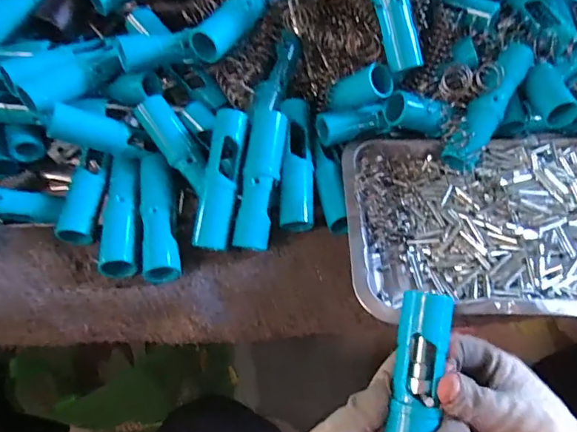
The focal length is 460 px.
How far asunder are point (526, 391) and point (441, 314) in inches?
3.03

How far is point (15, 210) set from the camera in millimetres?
434

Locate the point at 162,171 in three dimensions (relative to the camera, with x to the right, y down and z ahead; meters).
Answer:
(-0.112, -0.039, 0.424)

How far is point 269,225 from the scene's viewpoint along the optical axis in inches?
15.38

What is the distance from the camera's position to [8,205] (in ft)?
1.417

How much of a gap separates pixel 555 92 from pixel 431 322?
27.0 centimetres

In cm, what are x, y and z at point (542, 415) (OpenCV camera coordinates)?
(14.6, 11.5, 25.1)

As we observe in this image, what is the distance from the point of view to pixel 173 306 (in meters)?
0.386

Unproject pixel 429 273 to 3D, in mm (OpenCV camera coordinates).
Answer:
(118, 48, 374)

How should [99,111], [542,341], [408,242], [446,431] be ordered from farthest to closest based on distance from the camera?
1. [542,341]
2. [99,111]
3. [408,242]
4. [446,431]

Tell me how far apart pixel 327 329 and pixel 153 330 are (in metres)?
0.149

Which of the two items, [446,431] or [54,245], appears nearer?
[446,431]

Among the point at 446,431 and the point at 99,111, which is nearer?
the point at 446,431

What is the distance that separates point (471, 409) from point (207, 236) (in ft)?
0.775

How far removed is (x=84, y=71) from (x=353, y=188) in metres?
0.255

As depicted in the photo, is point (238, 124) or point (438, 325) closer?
point (438, 325)

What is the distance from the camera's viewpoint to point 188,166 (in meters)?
0.418

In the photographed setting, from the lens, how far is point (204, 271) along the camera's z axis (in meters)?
0.393

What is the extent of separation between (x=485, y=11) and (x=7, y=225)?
1.599 ft

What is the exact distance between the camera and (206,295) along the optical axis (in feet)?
1.270

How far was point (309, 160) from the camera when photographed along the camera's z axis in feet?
1.354

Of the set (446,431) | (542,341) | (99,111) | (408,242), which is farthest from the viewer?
(542,341)

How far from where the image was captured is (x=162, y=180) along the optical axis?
1.377ft
